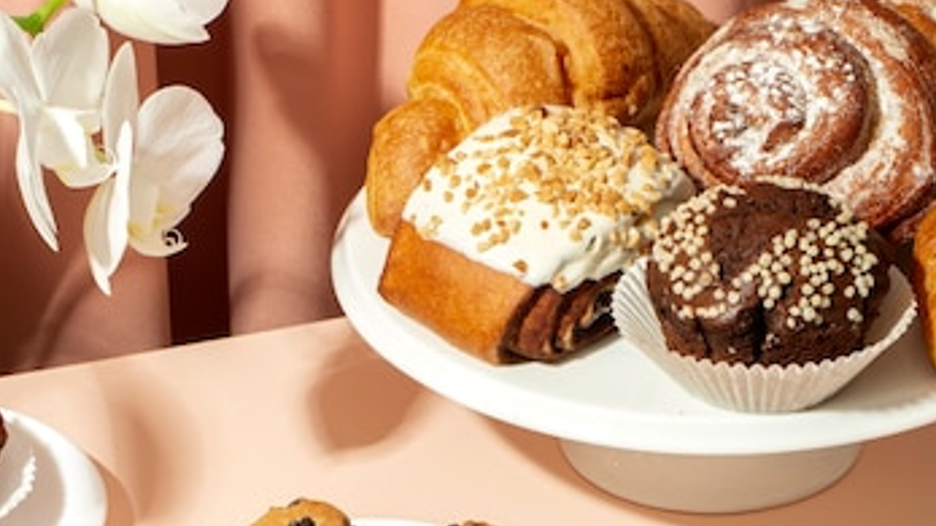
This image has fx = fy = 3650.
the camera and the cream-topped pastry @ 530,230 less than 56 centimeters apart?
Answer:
no
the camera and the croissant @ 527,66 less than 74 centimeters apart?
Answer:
no
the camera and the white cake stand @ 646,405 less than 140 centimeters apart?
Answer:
yes
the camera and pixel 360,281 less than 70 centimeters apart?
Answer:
no
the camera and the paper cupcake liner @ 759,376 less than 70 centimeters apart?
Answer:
no
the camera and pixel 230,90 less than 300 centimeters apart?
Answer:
yes
